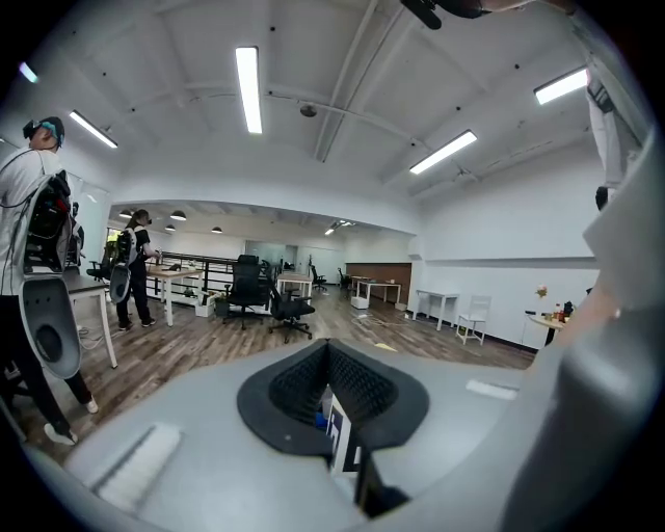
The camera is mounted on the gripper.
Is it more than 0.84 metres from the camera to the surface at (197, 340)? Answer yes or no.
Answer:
yes
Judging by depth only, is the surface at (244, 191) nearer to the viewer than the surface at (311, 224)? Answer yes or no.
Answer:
yes
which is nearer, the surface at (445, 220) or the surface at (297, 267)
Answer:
the surface at (445, 220)
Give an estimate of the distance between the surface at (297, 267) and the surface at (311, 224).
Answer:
1.70 metres
